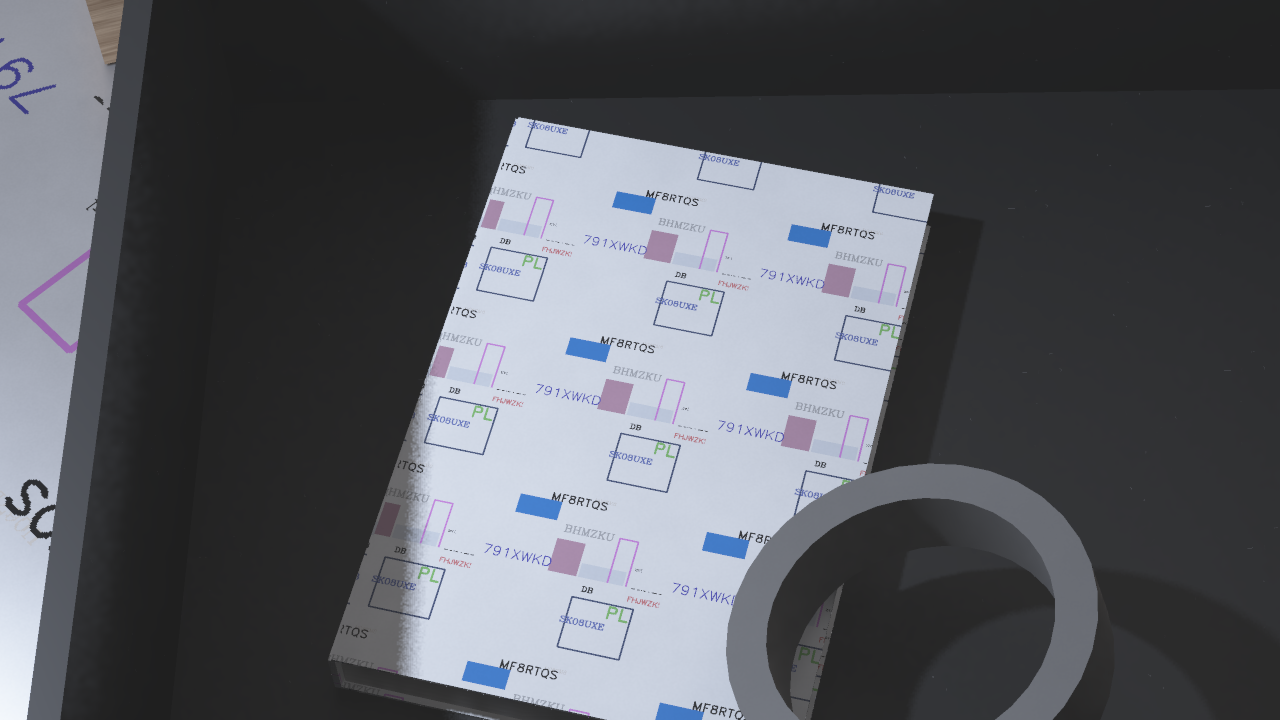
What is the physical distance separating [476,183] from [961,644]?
0.699 feet

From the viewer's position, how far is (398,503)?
0.796m

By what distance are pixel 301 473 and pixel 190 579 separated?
1.78 inches

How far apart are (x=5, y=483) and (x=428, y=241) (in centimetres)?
14.5

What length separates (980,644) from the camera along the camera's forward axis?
0.786 meters

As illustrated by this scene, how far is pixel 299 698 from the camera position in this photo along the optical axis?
0.784m

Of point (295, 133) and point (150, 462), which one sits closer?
point (150, 462)

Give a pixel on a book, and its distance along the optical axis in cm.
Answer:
[628,428], 80.7 cm

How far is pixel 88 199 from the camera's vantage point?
88.2cm

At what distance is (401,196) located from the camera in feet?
2.871

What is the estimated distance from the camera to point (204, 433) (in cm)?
83.1

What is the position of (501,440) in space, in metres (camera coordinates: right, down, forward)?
(-0.039, 0.023, 0.806)

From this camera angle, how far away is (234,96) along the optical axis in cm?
89.4

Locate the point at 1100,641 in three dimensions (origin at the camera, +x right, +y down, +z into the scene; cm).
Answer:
(11.6, 7.1, 71.6)

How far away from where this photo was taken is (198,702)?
2.572ft

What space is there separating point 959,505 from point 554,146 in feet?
0.618

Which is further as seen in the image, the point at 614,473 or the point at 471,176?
the point at 471,176

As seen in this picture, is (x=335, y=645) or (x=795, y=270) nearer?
(x=335, y=645)
